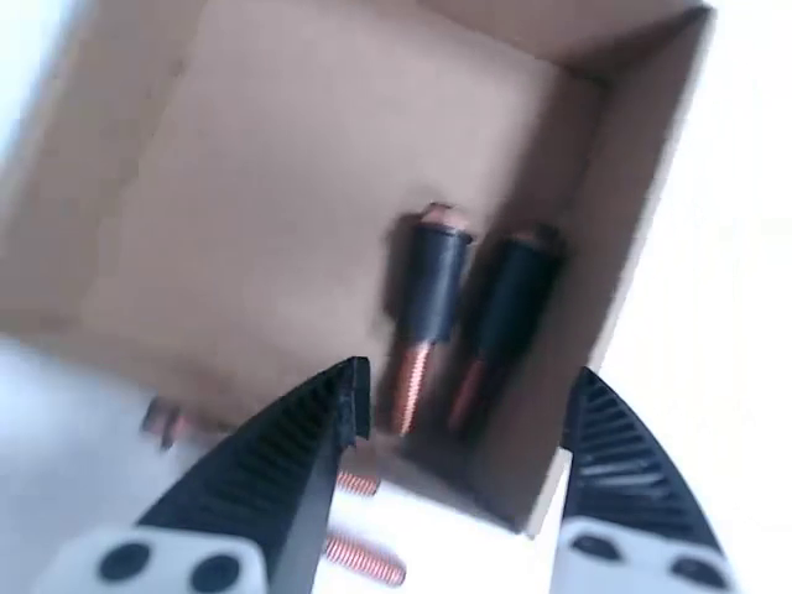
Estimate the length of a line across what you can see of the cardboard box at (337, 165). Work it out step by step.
Real size ≈ 15.6 cm
Opposite edges: (58, 61), (629, 274)
Size in pixels = √((629 - 58)² + (274 - 61)²) = 609 px
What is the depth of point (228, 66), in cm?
18.9
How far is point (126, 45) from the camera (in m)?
0.160
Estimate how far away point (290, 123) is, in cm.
19.0
